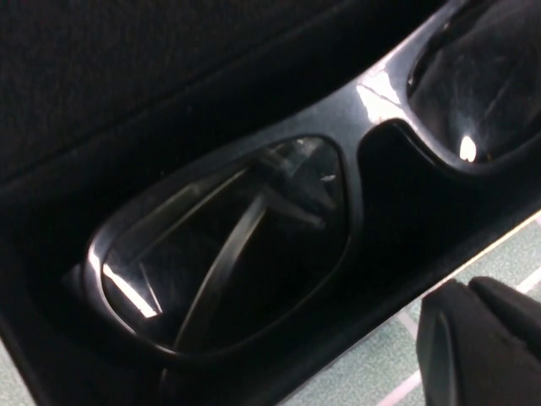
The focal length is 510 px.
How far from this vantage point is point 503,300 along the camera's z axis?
9.8 centimetres

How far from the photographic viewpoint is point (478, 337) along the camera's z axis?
0.282ft

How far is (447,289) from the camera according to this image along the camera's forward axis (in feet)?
0.346

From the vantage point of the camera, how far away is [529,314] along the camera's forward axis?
93 millimetres

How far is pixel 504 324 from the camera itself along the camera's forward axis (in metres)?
0.091

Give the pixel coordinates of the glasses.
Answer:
[254,245]

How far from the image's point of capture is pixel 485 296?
0.333ft
